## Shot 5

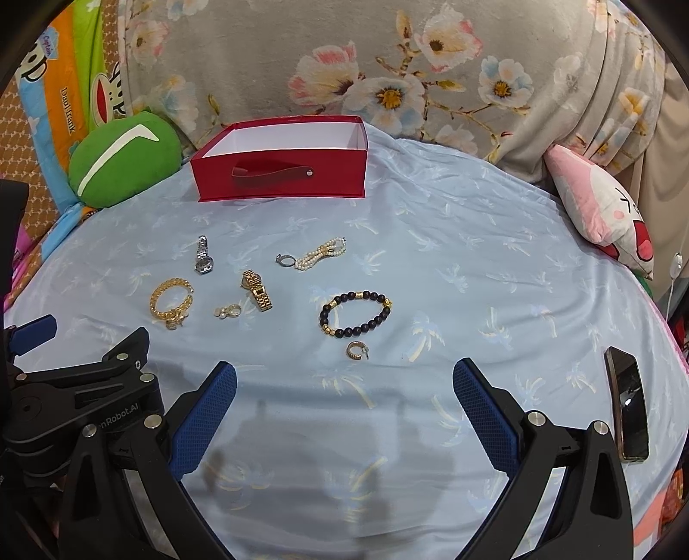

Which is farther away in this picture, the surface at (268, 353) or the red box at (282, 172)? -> the red box at (282, 172)
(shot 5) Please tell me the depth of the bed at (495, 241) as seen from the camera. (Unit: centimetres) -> roughly 38.7 cm
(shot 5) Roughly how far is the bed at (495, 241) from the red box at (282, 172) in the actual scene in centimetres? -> roughly 37.0 cm
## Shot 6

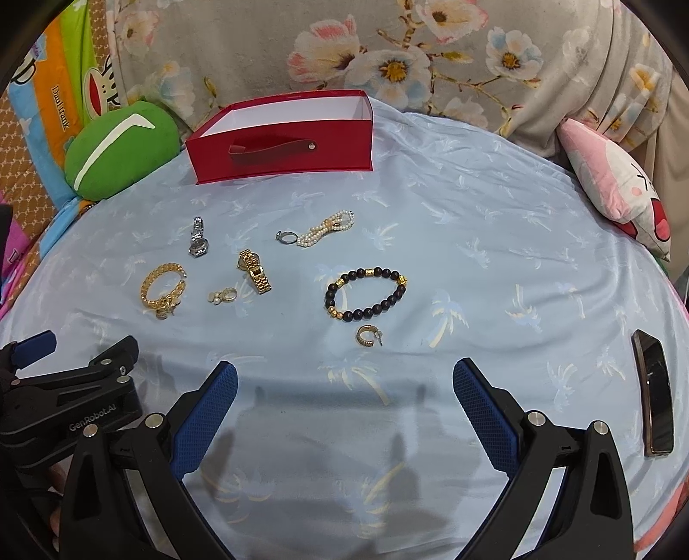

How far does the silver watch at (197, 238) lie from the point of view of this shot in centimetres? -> roughly 28.1 cm
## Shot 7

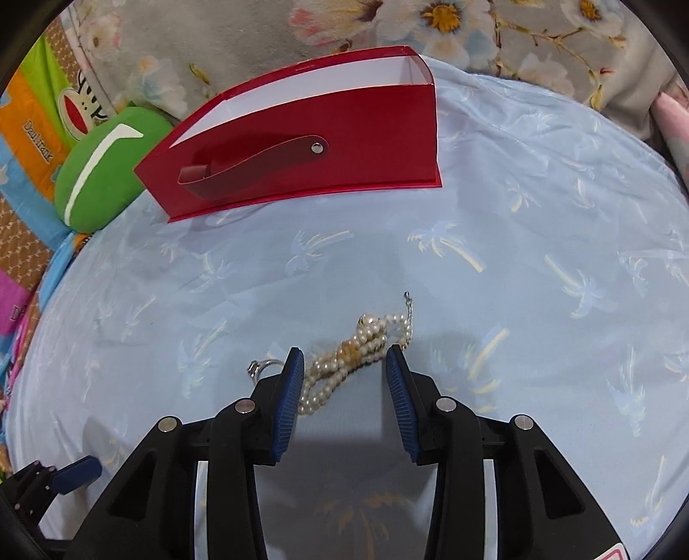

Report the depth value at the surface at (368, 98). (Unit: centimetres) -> roughly 15.1 cm
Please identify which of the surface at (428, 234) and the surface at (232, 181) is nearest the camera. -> the surface at (428, 234)
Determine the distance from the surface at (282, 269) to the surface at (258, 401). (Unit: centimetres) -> roughly 11.2 cm
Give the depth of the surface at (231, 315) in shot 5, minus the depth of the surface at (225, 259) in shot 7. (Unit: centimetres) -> 4.9 cm
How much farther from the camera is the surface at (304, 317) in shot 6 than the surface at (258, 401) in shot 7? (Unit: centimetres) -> 12.9 cm
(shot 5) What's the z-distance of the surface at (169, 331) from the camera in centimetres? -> roughly 22.8 cm
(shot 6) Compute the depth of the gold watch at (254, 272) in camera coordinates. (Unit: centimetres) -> roughly 23.4 cm
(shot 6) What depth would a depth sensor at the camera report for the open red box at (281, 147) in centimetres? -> roughly 36.4 cm
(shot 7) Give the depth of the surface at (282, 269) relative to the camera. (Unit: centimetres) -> roughly 18.1 cm
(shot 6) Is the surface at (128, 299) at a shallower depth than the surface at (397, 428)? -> no
